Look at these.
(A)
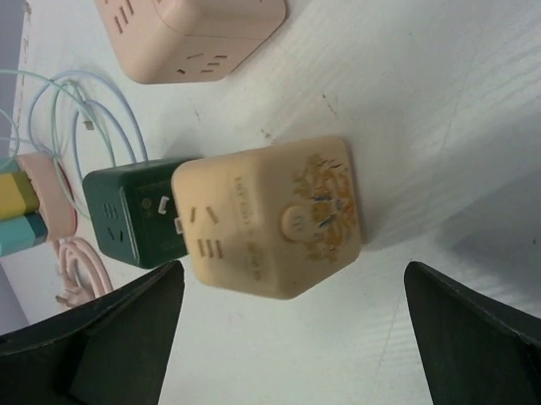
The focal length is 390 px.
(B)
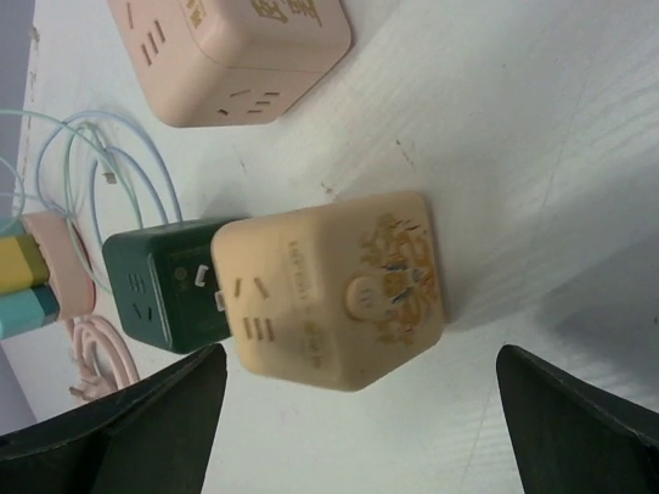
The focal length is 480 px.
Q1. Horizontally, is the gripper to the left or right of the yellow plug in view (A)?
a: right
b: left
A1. a

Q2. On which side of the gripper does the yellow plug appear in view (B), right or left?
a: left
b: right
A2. a

